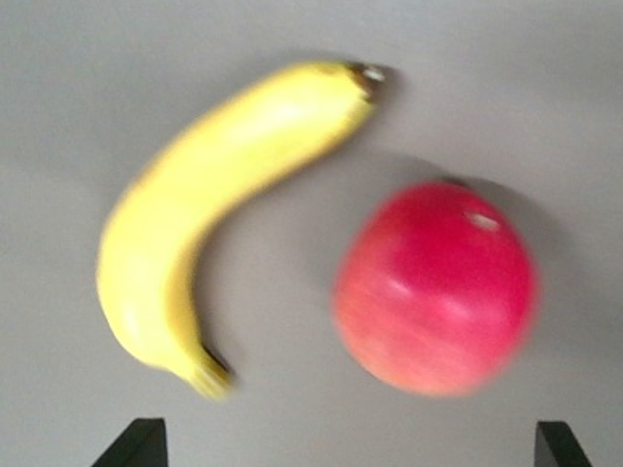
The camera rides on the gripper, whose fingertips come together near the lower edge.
Question: Which is more near to the fingers, the banana @ x=308, y=107 or the apple @ x=437, y=287?
Answer: It's the apple that's closer.

